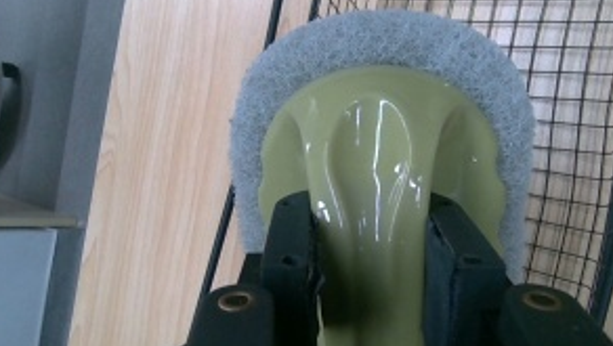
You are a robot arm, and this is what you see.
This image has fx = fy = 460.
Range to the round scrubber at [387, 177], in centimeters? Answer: 8.9 centimeters, roughly.
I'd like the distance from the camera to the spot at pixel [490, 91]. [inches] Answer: Roughly 4.4 inches from the viewpoint.
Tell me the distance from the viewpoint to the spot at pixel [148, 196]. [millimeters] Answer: The depth is 388 millimeters.
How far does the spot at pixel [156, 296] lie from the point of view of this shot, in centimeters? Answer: 37.2 centimeters, roughly.
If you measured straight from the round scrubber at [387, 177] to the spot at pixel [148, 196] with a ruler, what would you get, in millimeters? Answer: About 335 millimeters, straight-line.
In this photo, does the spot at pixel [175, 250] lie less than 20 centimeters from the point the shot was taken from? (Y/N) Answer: N
